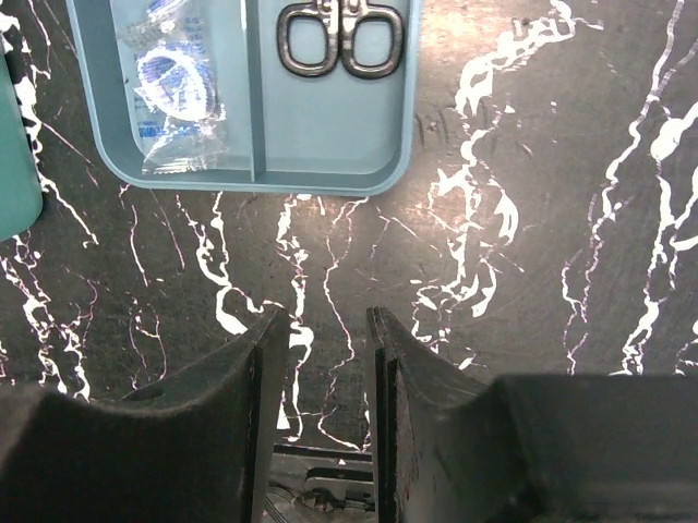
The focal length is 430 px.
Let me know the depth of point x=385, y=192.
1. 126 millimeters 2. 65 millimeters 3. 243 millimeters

3. 243 millimeters

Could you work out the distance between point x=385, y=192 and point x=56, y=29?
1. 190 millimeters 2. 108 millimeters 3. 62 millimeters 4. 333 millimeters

1. 190 millimeters

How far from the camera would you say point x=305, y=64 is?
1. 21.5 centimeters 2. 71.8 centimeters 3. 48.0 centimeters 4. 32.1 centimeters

1. 21.5 centimeters

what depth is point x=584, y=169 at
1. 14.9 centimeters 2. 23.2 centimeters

2. 23.2 centimeters

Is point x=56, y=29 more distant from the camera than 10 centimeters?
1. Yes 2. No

1. Yes

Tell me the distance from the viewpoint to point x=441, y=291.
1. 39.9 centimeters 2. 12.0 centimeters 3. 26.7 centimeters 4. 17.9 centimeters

3. 26.7 centimeters

